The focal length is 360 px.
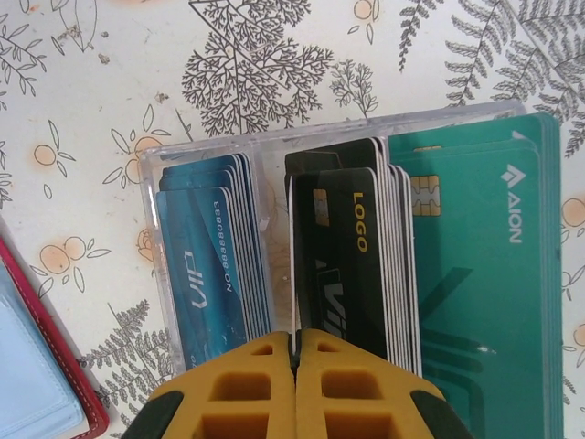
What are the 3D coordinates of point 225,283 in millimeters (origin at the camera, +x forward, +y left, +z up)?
(108, 20, -20)

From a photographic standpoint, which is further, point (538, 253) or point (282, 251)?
point (282, 251)

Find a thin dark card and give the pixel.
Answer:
(292, 265)

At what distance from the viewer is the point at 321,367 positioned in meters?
0.07

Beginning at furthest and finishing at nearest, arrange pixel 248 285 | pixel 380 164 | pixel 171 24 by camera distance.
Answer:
1. pixel 171 24
2. pixel 248 285
3. pixel 380 164

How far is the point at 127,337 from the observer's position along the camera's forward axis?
156 mm

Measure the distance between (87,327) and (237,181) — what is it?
0.11m

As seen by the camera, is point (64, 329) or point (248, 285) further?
point (64, 329)

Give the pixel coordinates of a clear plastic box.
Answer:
[274,137]

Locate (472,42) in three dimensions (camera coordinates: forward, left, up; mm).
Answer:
(145, -73, 72)

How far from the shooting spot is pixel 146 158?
0.15m

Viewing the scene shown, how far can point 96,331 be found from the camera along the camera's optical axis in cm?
15.5

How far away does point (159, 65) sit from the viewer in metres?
0.14

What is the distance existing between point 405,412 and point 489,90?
139mm

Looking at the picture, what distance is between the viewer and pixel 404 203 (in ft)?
0.27

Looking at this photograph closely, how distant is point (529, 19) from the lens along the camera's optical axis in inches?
5.71

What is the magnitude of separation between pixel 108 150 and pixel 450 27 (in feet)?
0.48

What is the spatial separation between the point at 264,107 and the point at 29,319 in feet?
0.43

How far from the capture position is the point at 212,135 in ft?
0.48
